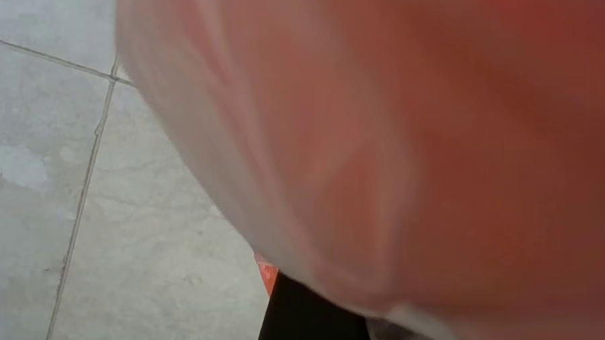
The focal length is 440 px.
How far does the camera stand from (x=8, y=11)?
284 millimetres

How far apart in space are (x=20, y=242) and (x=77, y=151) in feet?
0.320

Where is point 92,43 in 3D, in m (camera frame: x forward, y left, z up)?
(0.301, 0.140, 0.085)

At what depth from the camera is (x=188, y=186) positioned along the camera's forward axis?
0.367 metres

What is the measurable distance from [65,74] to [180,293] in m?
0.220

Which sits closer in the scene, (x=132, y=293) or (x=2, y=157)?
(x=2, y=157)

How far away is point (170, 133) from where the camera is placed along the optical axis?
0.338 meters

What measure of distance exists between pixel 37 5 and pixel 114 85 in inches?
2.54

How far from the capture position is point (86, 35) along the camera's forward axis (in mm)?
299

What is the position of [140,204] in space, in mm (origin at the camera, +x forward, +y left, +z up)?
(368, 133, -28)

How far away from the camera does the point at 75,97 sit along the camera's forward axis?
0.317 metres

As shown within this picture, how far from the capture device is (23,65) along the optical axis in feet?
0.989

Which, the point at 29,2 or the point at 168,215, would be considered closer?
the point at 29,2

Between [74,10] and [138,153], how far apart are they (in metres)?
0.108

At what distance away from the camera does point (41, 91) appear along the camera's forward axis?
1.021 feet

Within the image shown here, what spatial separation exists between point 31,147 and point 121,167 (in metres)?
0.061

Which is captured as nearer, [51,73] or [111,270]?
[51,73]

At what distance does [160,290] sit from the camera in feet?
1.369

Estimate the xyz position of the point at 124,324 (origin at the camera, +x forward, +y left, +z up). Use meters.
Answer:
(0.430, 0.170, -0.149)

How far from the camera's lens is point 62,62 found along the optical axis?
305 millimetres

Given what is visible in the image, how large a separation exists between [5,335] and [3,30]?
278mm
